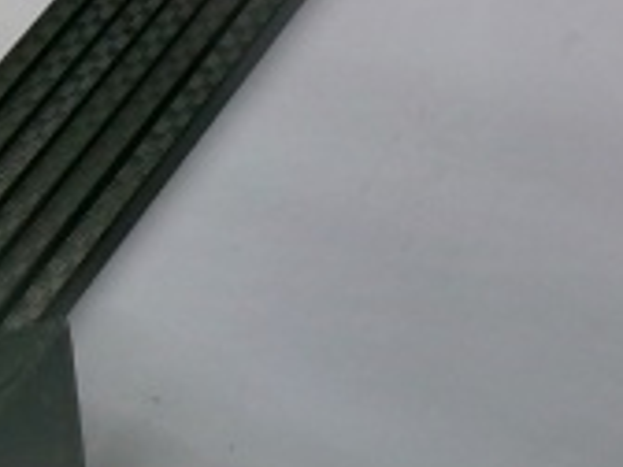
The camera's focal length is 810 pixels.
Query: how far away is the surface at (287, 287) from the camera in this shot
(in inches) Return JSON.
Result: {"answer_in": 4.5}
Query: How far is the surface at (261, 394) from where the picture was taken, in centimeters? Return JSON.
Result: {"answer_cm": 10.5}
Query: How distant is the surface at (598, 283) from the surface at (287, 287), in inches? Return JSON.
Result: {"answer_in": 1.7}
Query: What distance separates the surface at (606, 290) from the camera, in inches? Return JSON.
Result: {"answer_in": 4.4}
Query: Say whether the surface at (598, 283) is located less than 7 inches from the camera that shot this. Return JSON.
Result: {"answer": true}
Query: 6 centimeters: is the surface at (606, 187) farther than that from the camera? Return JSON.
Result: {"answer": true}
